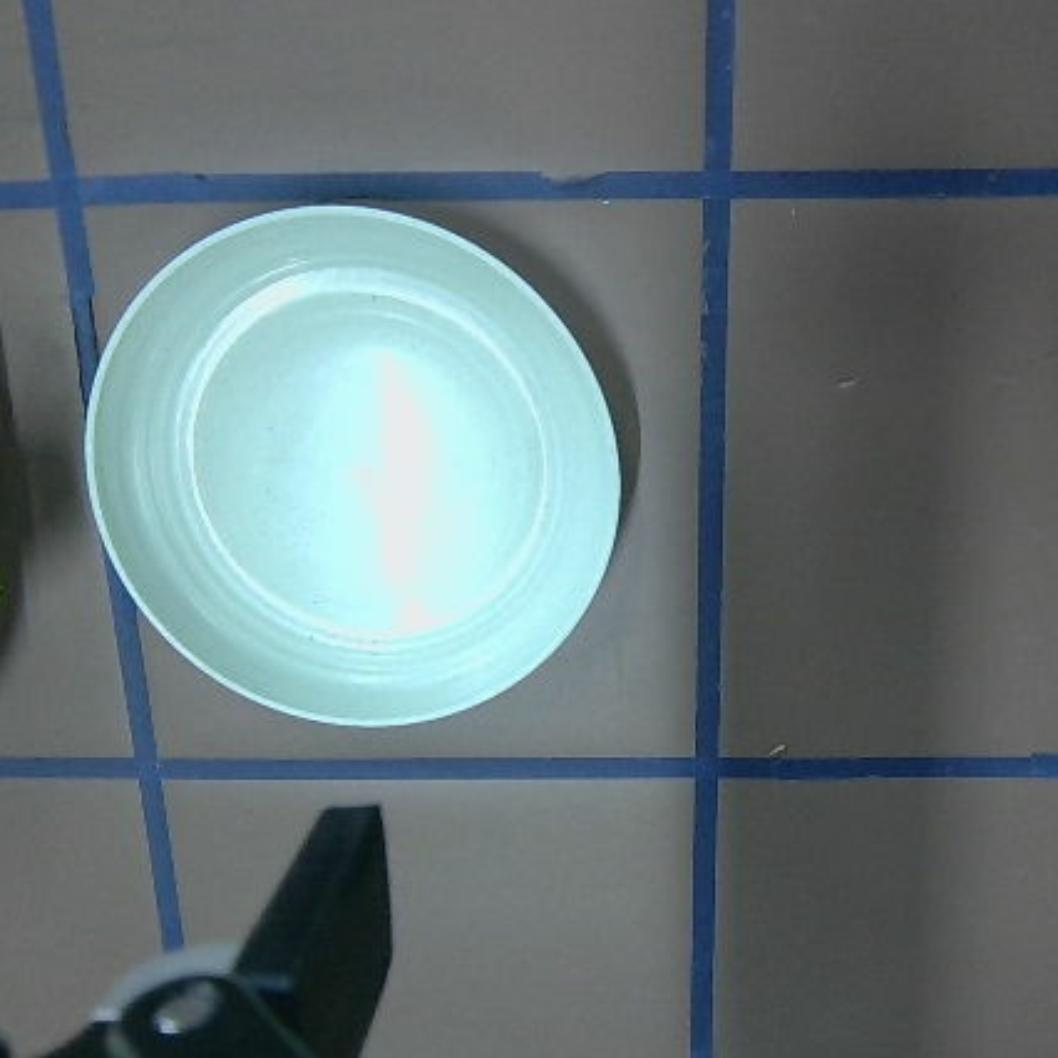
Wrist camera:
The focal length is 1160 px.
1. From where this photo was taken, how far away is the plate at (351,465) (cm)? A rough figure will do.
Approximately 45 cm.
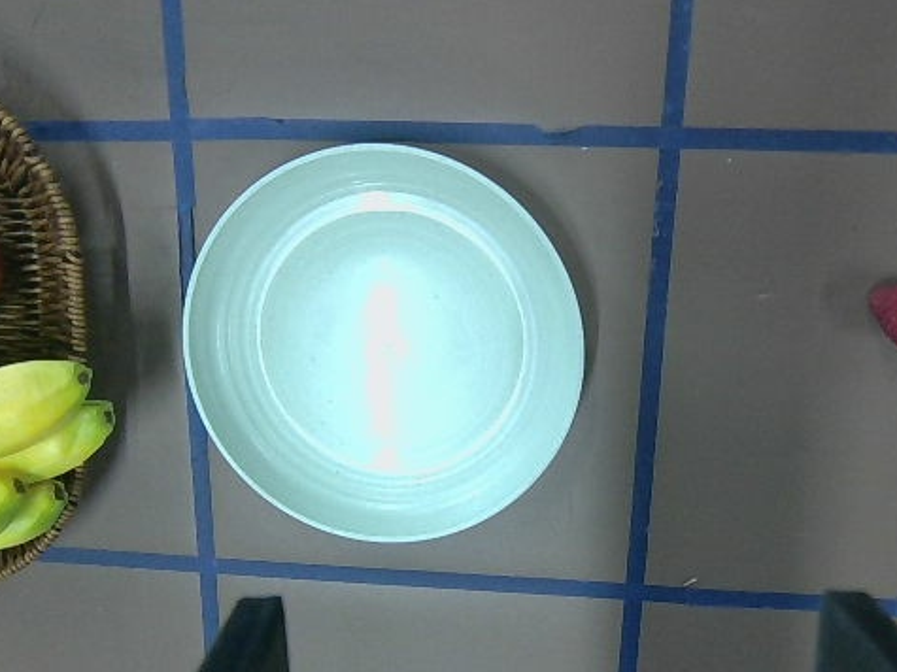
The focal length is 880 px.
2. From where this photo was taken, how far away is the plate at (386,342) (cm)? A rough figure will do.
Approximately 45 cm.
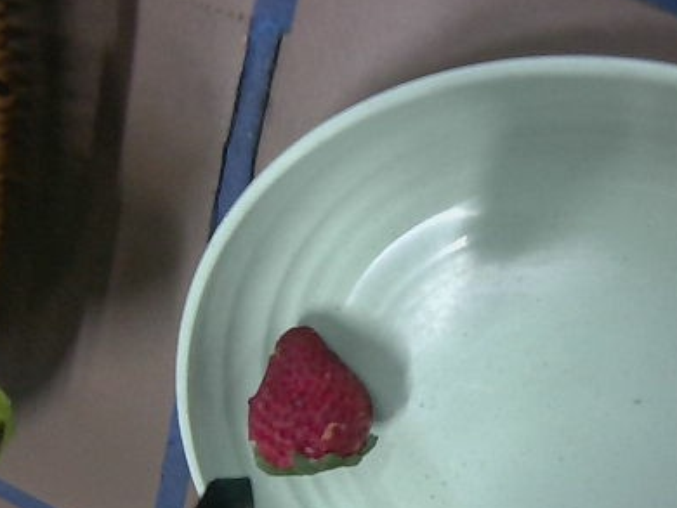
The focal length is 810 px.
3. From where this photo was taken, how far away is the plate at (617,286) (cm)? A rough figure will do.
Approximately 17 cm.
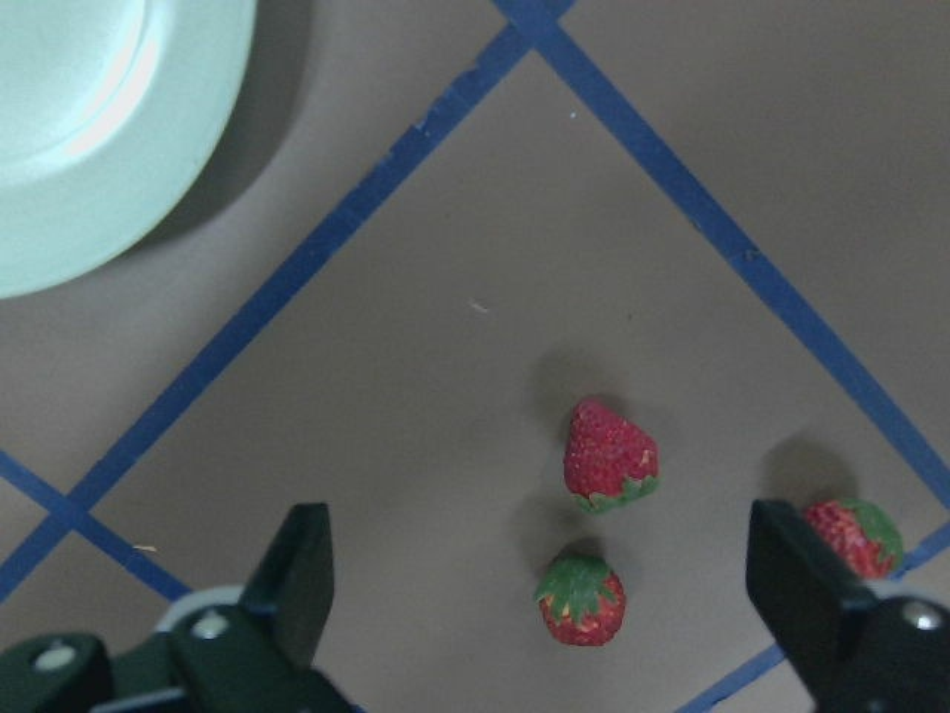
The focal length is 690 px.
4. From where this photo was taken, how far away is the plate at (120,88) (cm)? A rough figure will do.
Approximately 20 cm.
